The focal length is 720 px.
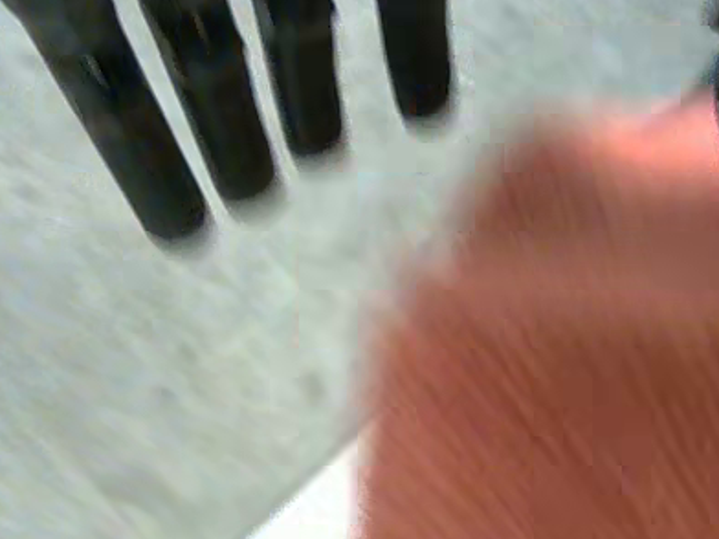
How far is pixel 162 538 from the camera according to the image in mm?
612

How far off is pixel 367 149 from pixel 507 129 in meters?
0.196

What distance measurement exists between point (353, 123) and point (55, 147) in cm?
29.0

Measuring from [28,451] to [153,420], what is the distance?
0.098 metres

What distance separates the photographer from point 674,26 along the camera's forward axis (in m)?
1.053

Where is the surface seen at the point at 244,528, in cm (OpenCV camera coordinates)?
(-10.3, 23.5, 64.3)

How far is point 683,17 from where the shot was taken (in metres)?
1.067

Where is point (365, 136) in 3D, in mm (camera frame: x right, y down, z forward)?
(8, -140, 780)

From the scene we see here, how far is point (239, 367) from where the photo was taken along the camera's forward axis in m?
0.670

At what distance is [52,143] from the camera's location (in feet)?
2.099

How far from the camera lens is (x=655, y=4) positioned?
104.2 centimetres

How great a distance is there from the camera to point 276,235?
0.712m

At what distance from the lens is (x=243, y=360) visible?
2.210ft

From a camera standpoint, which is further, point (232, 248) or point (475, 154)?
point (475, 154)

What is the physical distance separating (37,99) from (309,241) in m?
0.264

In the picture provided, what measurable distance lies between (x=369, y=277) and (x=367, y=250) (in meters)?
0.029

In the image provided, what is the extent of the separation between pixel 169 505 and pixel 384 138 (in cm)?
42.8

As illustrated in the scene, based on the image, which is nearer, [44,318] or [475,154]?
[44,318]

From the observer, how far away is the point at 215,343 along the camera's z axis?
666 mm

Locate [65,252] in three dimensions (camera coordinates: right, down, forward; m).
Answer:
(-0.245, -0.013, 0.626)

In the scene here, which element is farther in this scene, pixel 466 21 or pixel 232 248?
pixel 466 21
